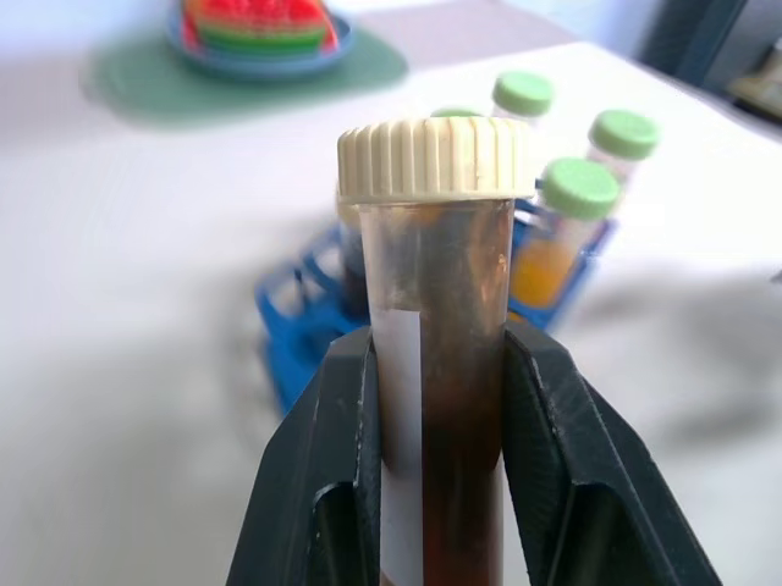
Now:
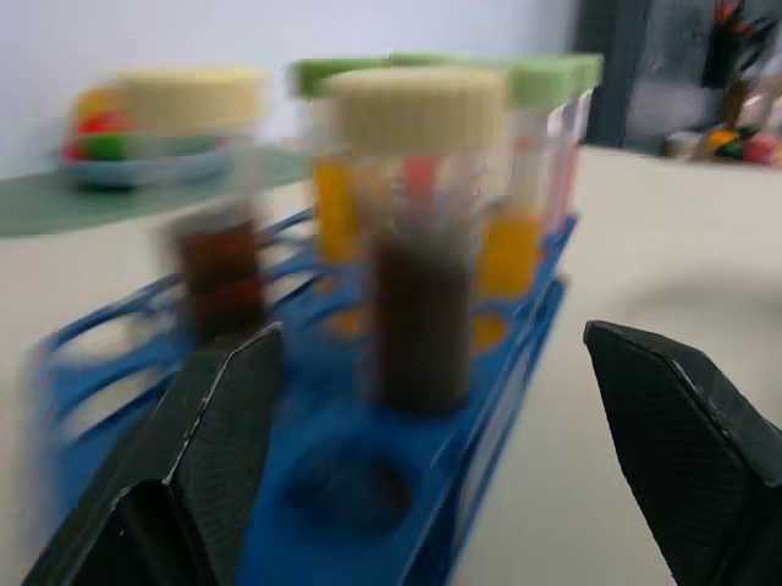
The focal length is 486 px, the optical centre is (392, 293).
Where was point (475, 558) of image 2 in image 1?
hidden
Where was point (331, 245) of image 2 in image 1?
hidden
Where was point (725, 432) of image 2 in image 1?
on the gripper
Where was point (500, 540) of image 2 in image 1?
hidden
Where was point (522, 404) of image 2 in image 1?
hidden
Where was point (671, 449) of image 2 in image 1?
on the gripper
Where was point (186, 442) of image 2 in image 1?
on the gripper
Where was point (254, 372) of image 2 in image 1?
on the gripper
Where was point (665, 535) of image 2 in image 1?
on the gripper
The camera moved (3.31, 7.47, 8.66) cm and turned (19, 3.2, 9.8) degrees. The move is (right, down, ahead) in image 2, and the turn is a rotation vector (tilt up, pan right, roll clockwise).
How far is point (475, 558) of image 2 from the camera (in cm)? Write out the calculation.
Same point in image 1: hidden, so can't triangulate
Estimated depth ≈ 13.5 cm
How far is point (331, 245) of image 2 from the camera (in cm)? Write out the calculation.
Same point in image 1: hidden, so can't triangulate
Estimated depth ≈ 19.3 cm
